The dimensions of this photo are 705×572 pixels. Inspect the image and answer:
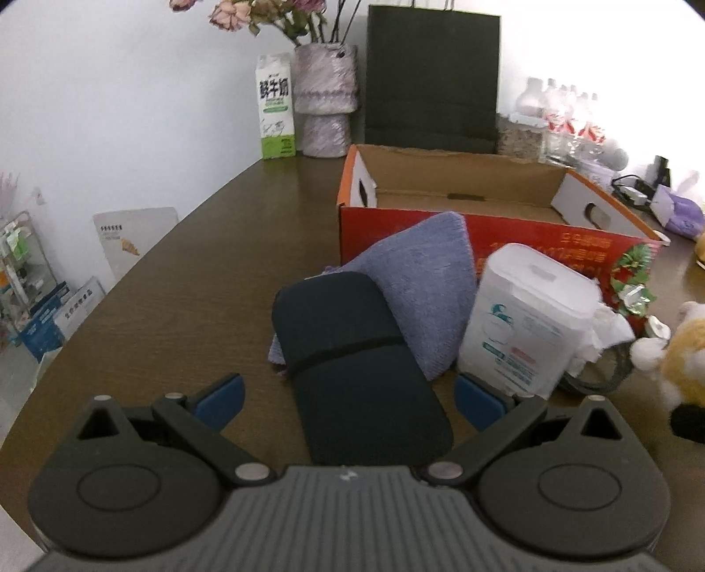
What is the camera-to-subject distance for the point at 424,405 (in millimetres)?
154

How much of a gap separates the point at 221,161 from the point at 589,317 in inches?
33.98

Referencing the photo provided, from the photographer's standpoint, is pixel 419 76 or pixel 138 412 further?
pixel 419 76

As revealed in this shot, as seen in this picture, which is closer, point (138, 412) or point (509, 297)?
point (138, 412)

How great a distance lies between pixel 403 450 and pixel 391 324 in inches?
3.00

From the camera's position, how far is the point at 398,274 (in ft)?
0.69

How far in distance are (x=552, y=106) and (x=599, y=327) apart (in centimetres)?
64.3

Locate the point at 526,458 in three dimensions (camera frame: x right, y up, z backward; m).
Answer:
(0.038, -0.035, -0.057)

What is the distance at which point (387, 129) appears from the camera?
0.57m

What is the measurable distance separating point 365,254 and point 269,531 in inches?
7.95

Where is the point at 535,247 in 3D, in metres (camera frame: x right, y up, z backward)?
(0.150, 0.039, -0.235)

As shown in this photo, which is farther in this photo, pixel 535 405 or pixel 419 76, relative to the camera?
pixel 419 76

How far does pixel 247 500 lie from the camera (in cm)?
4.9

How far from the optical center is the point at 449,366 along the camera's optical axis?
20.4 cm

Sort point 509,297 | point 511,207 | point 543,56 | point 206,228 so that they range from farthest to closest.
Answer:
point 543,56, point 511,207, point 206,228, point 509,297

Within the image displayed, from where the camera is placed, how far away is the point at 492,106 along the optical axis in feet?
1.65

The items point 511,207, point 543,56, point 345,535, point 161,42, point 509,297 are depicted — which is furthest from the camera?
point 161,42

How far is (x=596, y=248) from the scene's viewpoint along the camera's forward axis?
22.9 cm

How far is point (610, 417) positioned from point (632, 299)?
223 mm

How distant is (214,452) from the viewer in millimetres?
64

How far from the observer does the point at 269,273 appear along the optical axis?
298 mm

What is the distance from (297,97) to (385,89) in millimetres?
174

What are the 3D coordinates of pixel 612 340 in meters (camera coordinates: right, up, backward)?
(0.150, -0.026, -0.142)
